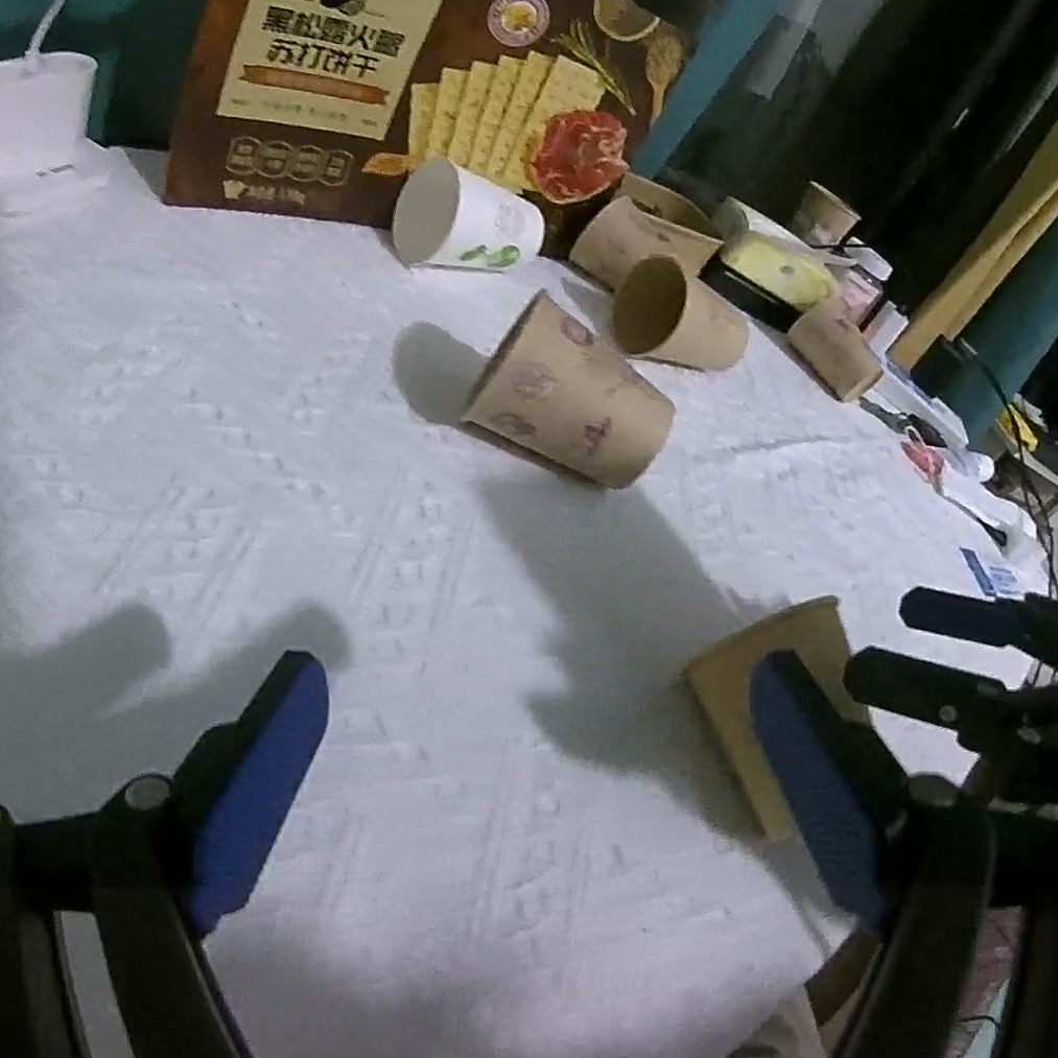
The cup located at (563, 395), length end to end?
8.6 centimeters.
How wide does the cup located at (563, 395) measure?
5.7 centimeters.
